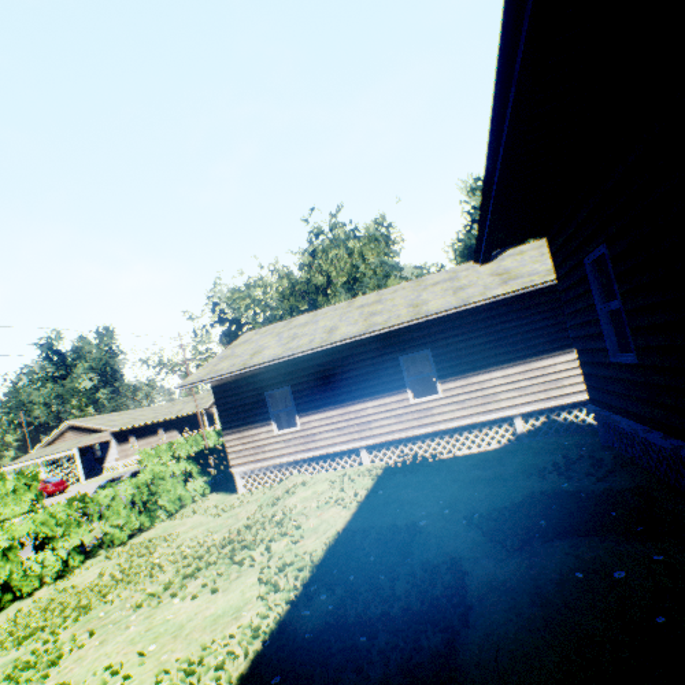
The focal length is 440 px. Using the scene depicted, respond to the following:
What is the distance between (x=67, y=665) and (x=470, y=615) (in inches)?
184

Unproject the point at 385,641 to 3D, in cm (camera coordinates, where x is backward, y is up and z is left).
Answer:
(-371, -267, -38)

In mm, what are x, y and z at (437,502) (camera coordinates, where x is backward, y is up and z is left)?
(-7334, -2742, -1619)

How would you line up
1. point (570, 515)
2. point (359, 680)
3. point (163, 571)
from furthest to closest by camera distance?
point (163, 571) > point (570, 515) > point (359, 680)

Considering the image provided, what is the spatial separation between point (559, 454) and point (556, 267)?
3.56 metres

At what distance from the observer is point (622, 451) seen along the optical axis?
7.53 meters

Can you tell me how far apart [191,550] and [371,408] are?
7297 mm

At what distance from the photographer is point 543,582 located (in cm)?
414

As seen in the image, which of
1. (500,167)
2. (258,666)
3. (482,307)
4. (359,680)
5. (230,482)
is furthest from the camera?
(230,482)

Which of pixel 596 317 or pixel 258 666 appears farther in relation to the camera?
pixel 596 317

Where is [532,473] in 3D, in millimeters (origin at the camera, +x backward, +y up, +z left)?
(-7690, -2332, -3338)

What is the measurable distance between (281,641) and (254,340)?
50.5ft

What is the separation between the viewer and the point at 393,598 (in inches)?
174

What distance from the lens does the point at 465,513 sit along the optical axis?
6.51m

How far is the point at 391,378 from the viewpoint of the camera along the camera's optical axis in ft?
47.7

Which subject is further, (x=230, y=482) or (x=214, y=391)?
(x=230, y=482)

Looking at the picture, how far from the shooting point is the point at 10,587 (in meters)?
10.3

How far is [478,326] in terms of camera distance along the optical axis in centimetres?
1388

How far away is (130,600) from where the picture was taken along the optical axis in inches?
282

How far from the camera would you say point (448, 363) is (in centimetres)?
1407

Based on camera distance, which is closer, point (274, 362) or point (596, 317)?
point (596, 317)

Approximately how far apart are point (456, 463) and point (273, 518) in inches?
166

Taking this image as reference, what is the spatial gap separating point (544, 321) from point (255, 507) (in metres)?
9.92
